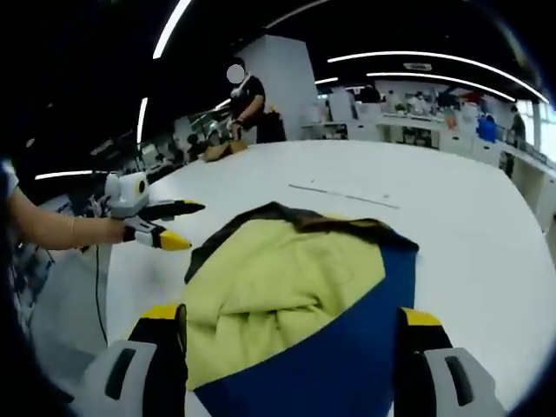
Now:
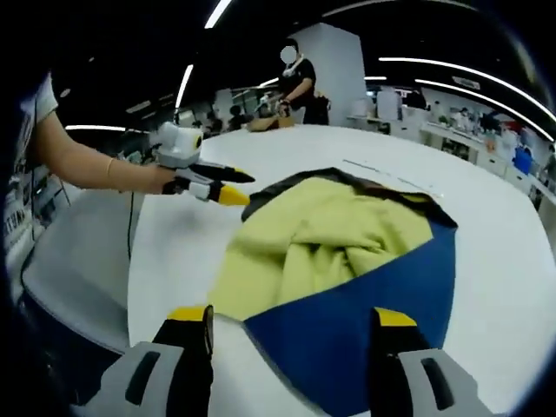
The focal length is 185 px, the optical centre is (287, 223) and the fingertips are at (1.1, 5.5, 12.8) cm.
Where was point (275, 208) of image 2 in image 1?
[211, 267]
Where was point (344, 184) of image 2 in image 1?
[284, 221]
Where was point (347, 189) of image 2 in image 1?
[286, 228]
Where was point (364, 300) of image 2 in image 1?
[298, 370]
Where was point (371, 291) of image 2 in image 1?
[305, 360]
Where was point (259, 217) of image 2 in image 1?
[197, 280]
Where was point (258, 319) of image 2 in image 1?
[201, 390]
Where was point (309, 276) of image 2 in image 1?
[240, 349]
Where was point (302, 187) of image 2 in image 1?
[239, 235]
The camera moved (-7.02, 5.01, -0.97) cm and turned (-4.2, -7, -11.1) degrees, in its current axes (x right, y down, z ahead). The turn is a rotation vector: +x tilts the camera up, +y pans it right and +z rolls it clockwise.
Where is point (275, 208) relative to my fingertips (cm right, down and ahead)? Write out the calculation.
Match in image 1: (211, 267)
Lens distortion: too large to triangulate
Depth ≈ 27.2 cm
Right of the camera = (x − centre x) × depth / focal length = (275 − 287) × 27.2 / 185 = -1.8 cm
Down from the camera = (y − centre y) × depth / focal length = (208 − 223) × 27.2 / 185 = -2.2 cm
Offset = (right, down, depth) − fingertips = (-1.8, -2.2, 27.2) − (1.1, 5.5, 12.8) = (-2.9, -7.7, 14.4) cm
If I closed now, would that point be between the fingertips? no
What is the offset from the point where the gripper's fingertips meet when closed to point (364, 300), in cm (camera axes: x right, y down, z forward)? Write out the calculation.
Match in image 1: (298, 370)
Lens distortion: too large to triangulate
Depth ≈ 13.3 cm
Right of the camera ≈ 6.3 cm
Down from the camera ≈ 6.3 cm
Offset = (right, down, depth) − fingertips = (6.3, 6.3, 13.3) − (1.1, 5.5, 12.8) = (5.2, 0.8, 0.5) cm
If I closed now, would that point be between the fingertips? no
